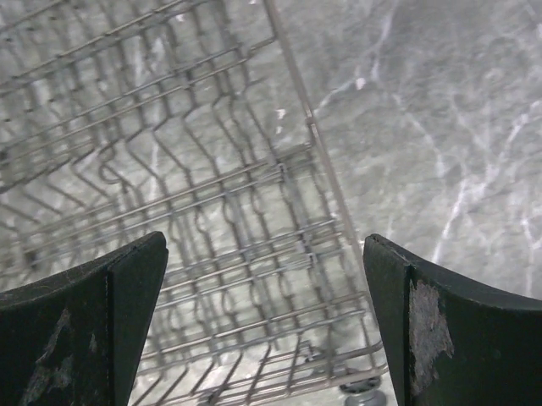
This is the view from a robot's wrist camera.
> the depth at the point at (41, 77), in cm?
36.4cm
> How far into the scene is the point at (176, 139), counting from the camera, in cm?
33.7cm
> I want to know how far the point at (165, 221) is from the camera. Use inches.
13.3in
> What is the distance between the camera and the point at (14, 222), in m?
0.368m
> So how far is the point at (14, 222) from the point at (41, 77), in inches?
6.4in
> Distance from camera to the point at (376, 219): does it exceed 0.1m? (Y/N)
Y
